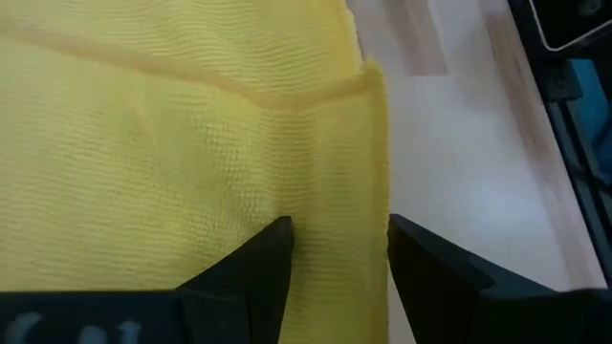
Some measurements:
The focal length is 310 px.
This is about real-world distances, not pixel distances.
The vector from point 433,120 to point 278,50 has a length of 7.8 centimetres.
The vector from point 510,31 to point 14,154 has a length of 23.0 centimetres.
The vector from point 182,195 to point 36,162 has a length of 4.4 centimetres.
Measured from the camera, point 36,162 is 9.6 centimetres away.
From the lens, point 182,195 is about 10.5 centimetres away.
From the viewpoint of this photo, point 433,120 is 14.5 centimetres away.
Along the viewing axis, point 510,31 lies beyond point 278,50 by 4.7 centimetres.
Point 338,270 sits 10.7 centimetres from the camera.
